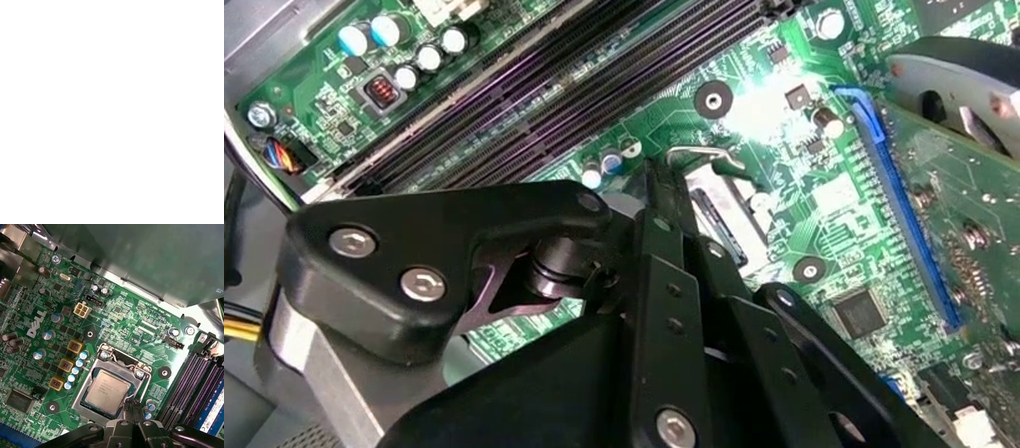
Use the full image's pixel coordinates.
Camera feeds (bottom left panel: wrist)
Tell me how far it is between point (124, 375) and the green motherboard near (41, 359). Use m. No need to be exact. I'd say 0.08 m.
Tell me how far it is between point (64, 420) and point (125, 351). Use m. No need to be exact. I'd say 0.08 m.
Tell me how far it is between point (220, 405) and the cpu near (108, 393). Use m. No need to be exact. I'd say 0.09 m.
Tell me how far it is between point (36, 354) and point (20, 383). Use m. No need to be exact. I'd say 0.03 m.
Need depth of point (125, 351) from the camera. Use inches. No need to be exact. The depth is 7 in.
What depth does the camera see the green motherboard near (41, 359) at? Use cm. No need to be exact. The depth is 17 cm.
